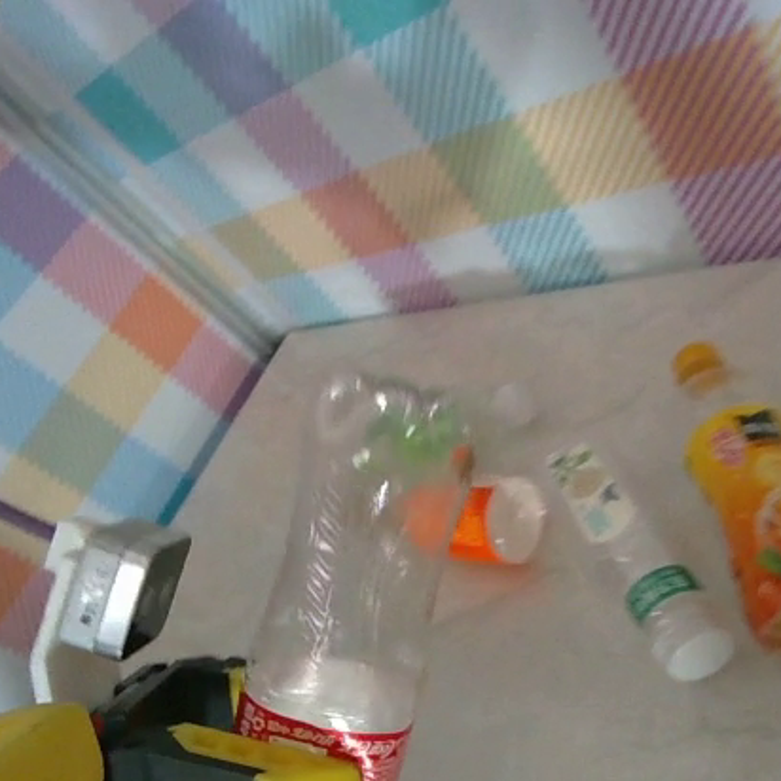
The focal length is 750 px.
To guard the orange bottle at <778, 524> against a sideways collision with the red-labelled bottle at <347, 607>, on which side of the orange bottle at <778, 524> should a bumper go, left or right? Answer: Left.
After a horizontal flip of the picture, would the orange bottle at <778, 524> sit further to the left or right than the red-labelled bottle at <347, 607>? Answer: Left.
